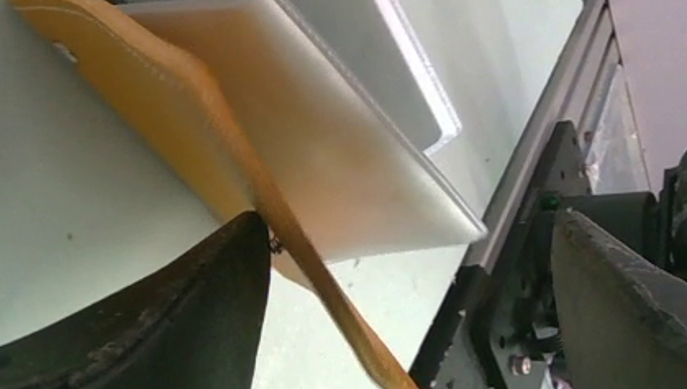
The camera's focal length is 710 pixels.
What's the range from the camera to point [556, 22]? Reply in plain English.
Answer:
It's about 0.48m away.
Which has the larger distance to the camera, point [676, 325] or point [456, 347]? Reply in plain English.
Answer:
Point [456, 347], it's more distant.
Between point [551, 33] and point [404, 84], which is nearer the lens? Reply in plain English.
Answer:
Point [404, 84] is closer to the camera.
